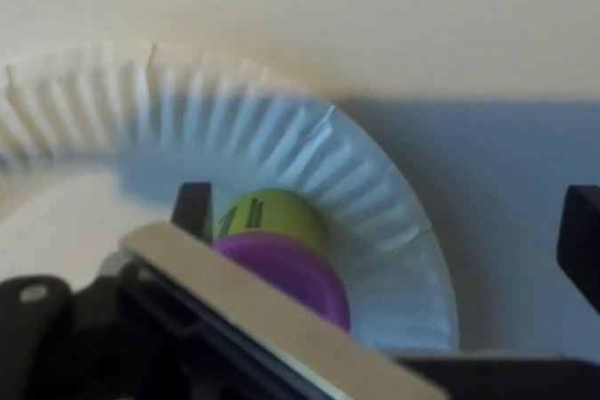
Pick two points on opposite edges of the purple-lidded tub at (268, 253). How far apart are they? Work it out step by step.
Physical size ≈ 3.5 cm
Opposite edges: (237, 233), (347, 302)
Size in the image = √((347 - 237)² + (302 - 233)²) = 130 px
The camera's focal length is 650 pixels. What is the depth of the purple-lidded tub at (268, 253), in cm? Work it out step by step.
Distance = focal length · physical size / size in the image = 650 · 3.5 / 130 = 17.5 cm
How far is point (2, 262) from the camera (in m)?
0.231
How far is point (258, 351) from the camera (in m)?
0.084
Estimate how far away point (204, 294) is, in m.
0.099
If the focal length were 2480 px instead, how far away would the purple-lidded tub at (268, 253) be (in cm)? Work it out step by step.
Distance = focal length · physical size / size in the image = 2480 · 3.5 / 130 = 66.8 cm
